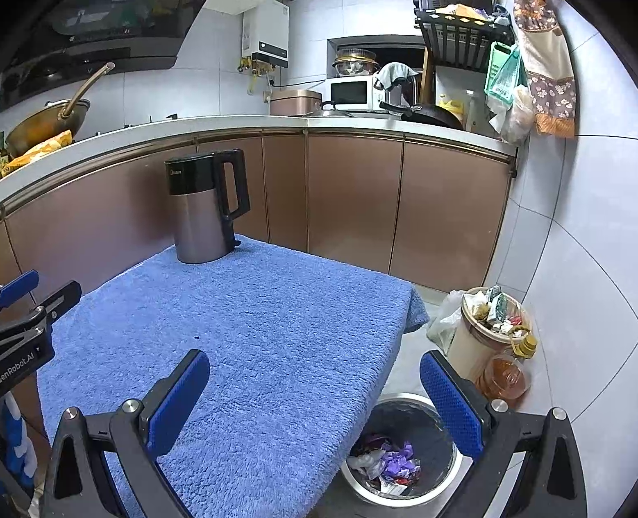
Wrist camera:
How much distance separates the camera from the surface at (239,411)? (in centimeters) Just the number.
22.5
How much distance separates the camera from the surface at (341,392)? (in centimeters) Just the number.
25.2
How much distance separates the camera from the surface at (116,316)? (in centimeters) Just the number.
34.7
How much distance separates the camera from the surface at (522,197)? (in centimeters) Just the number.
60.4
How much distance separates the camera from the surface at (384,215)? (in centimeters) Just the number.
106.6
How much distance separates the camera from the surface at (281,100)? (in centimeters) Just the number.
128.7
